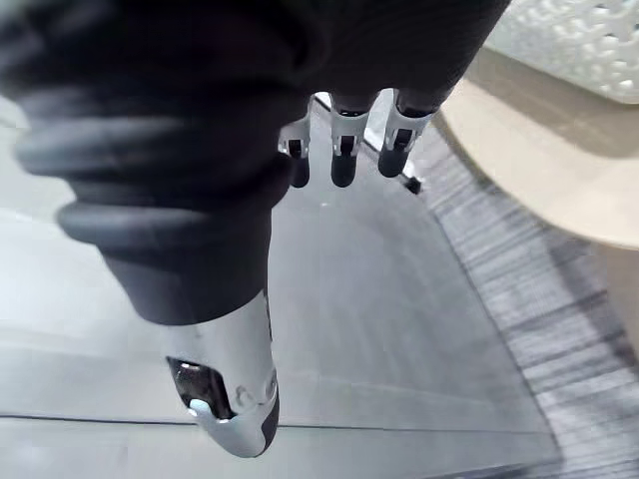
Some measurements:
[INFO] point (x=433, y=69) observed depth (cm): 6.5
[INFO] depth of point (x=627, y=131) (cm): 12.5
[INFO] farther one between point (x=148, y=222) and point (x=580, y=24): point (x=580, y=24)
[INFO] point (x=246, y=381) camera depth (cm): 6.6
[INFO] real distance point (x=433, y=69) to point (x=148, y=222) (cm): 6.5
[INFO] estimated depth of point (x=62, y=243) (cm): 15.2
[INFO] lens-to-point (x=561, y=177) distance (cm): 13.7
